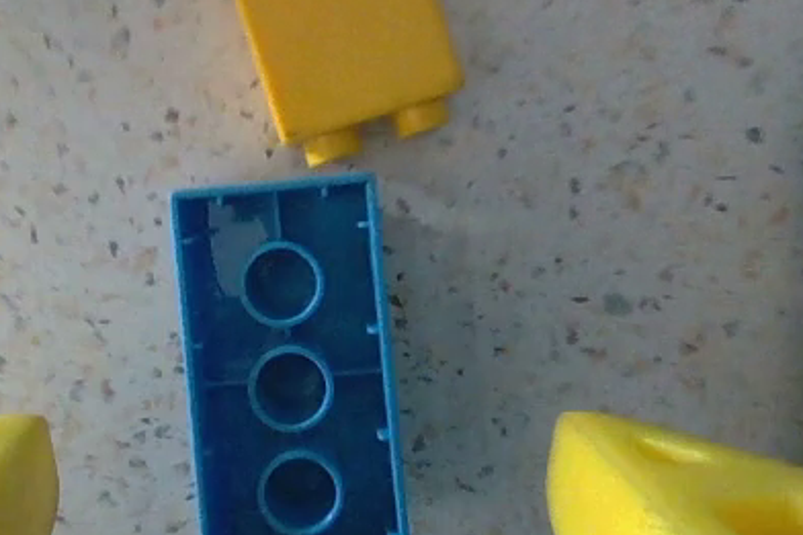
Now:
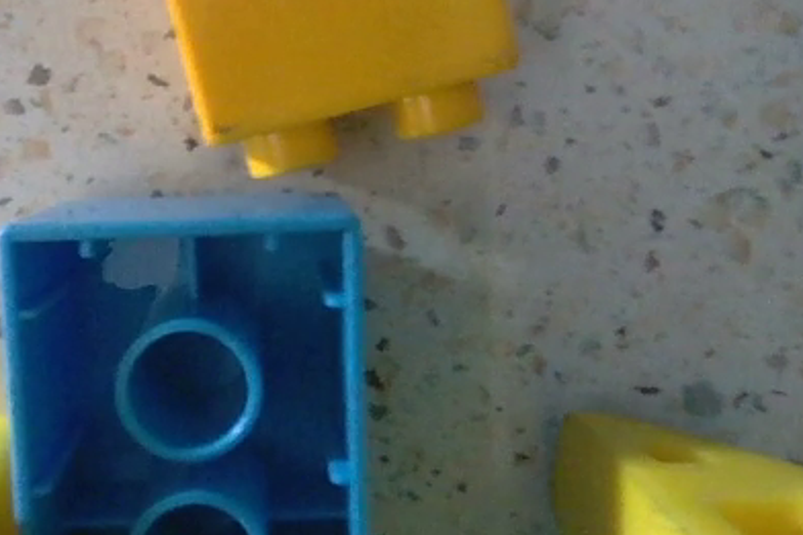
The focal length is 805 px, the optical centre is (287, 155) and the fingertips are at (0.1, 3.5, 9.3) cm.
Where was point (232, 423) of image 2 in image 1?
[307, 303]
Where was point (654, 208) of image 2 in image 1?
[572, 177]
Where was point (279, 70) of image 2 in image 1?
[323, 96]
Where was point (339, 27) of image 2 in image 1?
[357, 69]
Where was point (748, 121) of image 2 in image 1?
[628, 118]
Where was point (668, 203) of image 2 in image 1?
[581, 174]
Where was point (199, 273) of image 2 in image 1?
[281, 220]
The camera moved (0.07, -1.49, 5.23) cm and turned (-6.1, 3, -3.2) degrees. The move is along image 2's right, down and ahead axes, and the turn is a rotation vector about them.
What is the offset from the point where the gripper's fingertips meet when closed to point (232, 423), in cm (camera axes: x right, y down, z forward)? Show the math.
In image 1: (307, 303)
Lens distortion: small
Corrected for the turn = (307, 303) rotated by (6.1, -3, 3.2) degrees = (259, 216)
Parallax in y = 216 - 423 = -207 px
Pixels from centre = 216 - 155 = 61 px
Depth = (focal length * move down - pixels from centre * move ahead) / parallax = (805 * (-1.49) - 61 * 5.23) / (-207) = (-1199.45 - 319.03) / (-207) = -1518.48 / (-207) = 7.3 cm
Right of the camera = (x - centre x) * depth / focal length = (232 - 287) * 7.3 / 805 = -0.5 cm
Down from the camera = (y - centre y) * depth / focal length = (423 - 155) * 7.3 / 805 = 2.4 cm
From the fingertips = (right, down, depth) - fingertips = (-0.5, 2.4, 7.3) - (0.1, 3.5, 9.3) = (-0.6, -1.1, -2.0) cm
Between the fingers? maybe
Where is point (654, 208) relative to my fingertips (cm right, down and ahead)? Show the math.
In image 1: (572, 177)
Lens distortion: small
Corrected for the turn = (572, 177) rotated by (6.1, -3, 3.2) degrees = (527, 106)
Parallax in x = 527 - 654 = -127 px
Pixels from centre = 527 - 287 = 240 px
Depth = (focal length * move right - pixels from centre * move ahead) / parallax = (805 * 0.07 - 240 * 5.23) / (-127) = (56.35 - 1255.2) / (-127) = -1198.85 / (-127) = 9.4 cm
Right of the camera = (x - centre x) * depth / focal length = (654 - 287) * 9.4 / 805 = 4.3 cm
Down from the camera = (y - centre y) * depth / focal length = (208 - 155) * 9.4 / 805 = 0.6 cm
From the fingertips = (right, down, depth) - fingertips = (4.3, 0.6, 9.4) - (0.1, 3.5, 9.3) = (4.2, -2.9, 0.1) cm
Between the fingers? no
